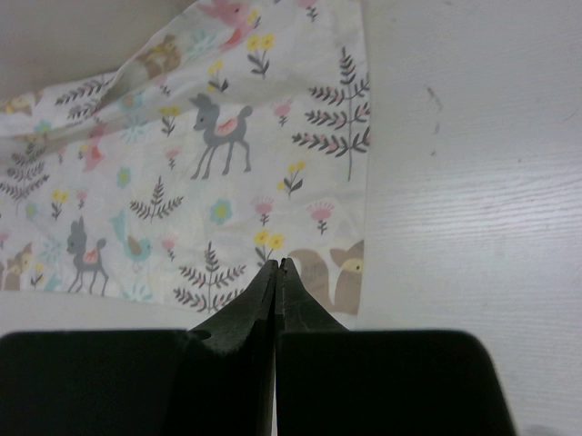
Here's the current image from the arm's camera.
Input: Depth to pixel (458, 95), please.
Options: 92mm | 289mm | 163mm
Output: 289mm
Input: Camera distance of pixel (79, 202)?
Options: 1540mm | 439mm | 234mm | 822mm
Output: 439mm
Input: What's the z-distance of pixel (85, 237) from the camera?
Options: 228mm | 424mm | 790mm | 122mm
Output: 424mm
